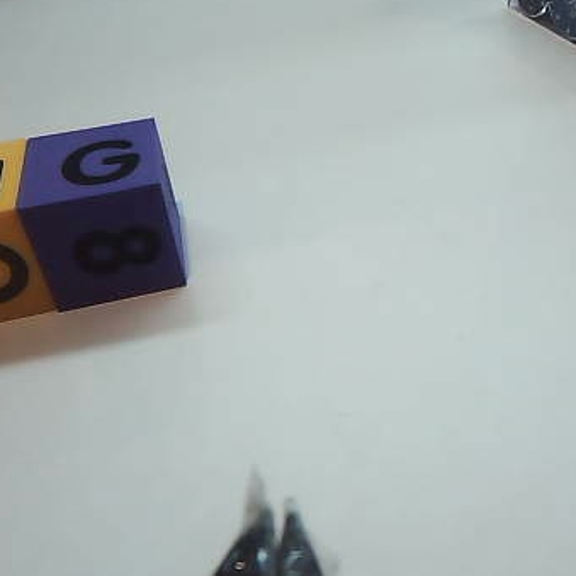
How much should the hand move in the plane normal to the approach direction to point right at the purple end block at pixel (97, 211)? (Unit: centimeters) left: 8.6 cm; down: 6.0 cm
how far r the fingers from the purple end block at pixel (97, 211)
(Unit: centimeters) approx. 20.9 cm
